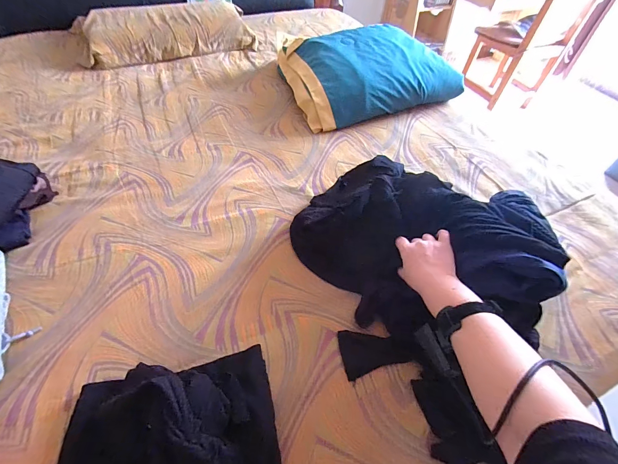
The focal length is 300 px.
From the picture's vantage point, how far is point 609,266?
67.2cm

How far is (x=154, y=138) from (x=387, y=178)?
71.8 centimetres

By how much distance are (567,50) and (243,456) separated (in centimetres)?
264.2

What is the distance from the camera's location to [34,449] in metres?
0.429

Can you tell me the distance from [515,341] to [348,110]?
2.618ft

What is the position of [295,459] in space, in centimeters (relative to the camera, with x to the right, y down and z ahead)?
(-2.0, 33.1, 43.7)

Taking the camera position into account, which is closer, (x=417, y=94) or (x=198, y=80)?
(x=417, y=94)

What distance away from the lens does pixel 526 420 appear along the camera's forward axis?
277mm

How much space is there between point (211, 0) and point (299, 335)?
1.636 meters

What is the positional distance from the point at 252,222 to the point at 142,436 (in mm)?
444

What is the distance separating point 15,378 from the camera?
0.485 m

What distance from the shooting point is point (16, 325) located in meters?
0.539

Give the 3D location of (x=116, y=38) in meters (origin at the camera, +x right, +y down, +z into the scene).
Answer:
(-0.734, -0.740, 1.144)

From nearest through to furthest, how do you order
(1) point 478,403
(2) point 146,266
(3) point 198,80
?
(1) point 478,403 < (2) point 146,266 < (3) point 198,80

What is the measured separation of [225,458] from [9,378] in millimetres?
388

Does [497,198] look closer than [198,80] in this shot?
Yes

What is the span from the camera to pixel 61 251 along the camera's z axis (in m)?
0.635

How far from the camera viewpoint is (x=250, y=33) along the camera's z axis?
131.4 cm

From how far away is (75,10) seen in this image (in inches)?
53.97

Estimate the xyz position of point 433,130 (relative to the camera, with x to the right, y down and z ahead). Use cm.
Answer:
(40.9, -33.2, 98.4)

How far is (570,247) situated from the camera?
0.692 meters

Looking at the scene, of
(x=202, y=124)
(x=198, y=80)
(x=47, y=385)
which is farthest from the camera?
(x=198, y=80)

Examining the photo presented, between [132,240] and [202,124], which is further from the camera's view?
[202,124]
